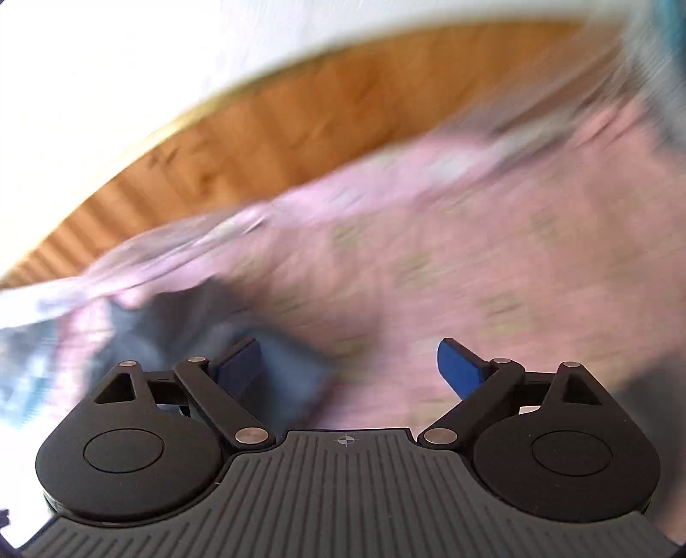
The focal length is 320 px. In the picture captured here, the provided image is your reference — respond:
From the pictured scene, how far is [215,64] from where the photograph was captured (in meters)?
0.319

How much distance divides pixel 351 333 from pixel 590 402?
0.833 feet

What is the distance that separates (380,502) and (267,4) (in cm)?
43.3

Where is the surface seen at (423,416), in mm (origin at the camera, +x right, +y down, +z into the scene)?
(63, 116, 238)

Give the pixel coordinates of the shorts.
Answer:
(180, 318)

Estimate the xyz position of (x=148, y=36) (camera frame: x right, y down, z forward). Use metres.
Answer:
(-0.253, -0.304, 0.266)

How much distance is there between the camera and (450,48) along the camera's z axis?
31.9cm

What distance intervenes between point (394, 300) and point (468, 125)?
0.255m

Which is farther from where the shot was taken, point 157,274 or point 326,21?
point 157,274

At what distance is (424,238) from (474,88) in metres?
0.232

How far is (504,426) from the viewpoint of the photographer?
58 millimetres

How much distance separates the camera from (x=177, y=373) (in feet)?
0.267

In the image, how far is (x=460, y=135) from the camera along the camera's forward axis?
36.3 cm

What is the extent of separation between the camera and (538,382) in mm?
78

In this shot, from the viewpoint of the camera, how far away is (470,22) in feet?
0.943

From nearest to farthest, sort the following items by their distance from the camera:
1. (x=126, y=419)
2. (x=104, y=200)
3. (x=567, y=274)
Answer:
(x=126, y=419)
(x=567, y=274)
(x=104, y=200)

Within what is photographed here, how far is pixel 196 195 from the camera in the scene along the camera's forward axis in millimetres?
463

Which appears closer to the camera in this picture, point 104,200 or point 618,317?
point 618,317
